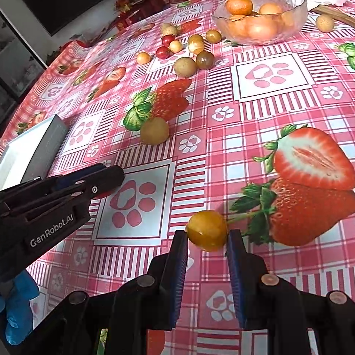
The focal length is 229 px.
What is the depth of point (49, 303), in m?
0.15
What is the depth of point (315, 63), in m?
0.19
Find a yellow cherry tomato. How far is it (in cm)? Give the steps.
Location: (207, 230)
Edges: (206, 210), (206, 251)
Size in pixels = 251 - 210 = 41 px
True size ≈ 2.3 cm
Distance = focal length * true size / size in pixels = 229 * 2.3 / 41 = 12.8 cm
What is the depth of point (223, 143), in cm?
17.4
